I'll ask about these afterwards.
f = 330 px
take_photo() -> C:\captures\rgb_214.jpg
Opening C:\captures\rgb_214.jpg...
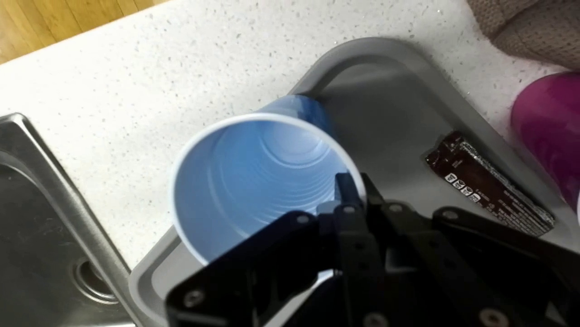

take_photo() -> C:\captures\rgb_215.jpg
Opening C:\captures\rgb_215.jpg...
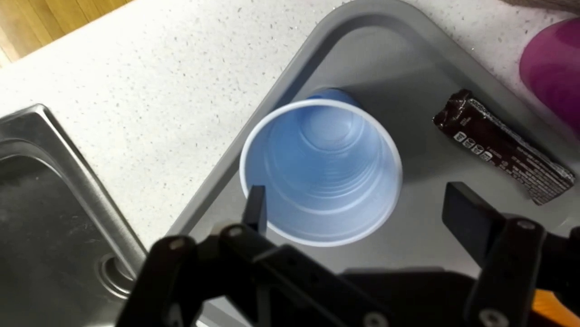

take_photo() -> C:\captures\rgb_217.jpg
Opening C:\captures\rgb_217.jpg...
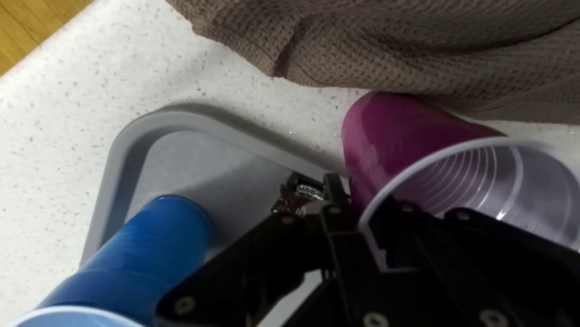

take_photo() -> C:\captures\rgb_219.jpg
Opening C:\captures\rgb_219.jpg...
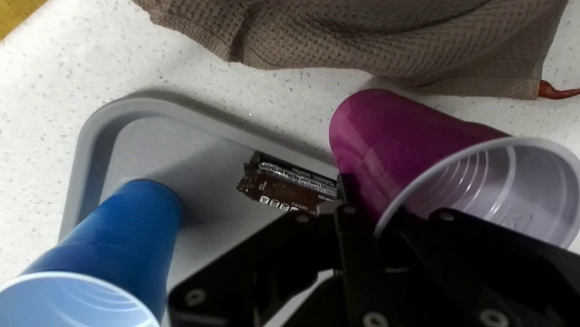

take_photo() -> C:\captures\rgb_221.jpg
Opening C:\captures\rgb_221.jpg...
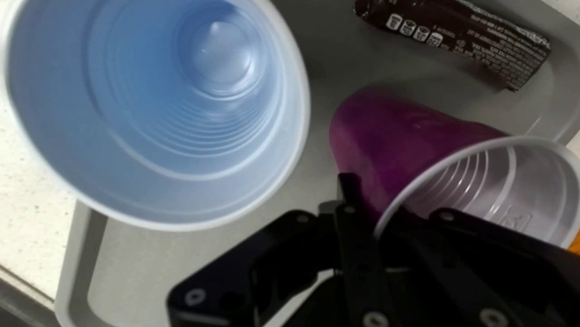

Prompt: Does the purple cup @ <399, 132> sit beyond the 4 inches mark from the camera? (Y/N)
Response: Y.

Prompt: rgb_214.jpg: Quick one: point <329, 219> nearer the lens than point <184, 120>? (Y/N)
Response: Y.

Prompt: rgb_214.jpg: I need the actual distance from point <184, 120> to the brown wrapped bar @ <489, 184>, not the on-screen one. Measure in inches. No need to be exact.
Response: 10

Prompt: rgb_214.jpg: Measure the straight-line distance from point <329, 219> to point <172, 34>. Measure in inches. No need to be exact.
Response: 9

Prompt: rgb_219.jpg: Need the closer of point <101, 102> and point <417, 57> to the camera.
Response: point <417, 57>

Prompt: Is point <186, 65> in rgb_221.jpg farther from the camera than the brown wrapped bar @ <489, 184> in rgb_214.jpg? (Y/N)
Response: N.

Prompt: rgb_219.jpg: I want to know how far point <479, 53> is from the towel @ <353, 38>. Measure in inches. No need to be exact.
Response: 3

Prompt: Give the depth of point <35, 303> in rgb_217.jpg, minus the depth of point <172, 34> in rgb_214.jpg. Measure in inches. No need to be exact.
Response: 2

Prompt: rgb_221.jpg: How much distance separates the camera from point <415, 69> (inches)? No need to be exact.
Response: 9

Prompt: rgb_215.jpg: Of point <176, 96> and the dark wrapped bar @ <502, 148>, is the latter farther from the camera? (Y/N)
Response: N.

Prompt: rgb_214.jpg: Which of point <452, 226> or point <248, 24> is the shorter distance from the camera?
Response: point <452, 226>

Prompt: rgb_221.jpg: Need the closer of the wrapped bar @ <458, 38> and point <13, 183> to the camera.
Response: wrapped bar @ <458, 38>

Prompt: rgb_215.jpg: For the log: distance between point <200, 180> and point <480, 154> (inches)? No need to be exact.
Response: 10

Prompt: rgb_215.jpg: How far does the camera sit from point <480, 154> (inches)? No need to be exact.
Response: 10

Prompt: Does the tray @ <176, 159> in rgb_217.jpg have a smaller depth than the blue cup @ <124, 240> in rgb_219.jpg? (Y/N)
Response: N.

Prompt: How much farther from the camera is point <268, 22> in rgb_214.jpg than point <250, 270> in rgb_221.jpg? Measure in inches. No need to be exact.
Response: 6

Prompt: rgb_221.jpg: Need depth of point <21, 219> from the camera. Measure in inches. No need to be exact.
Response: 10

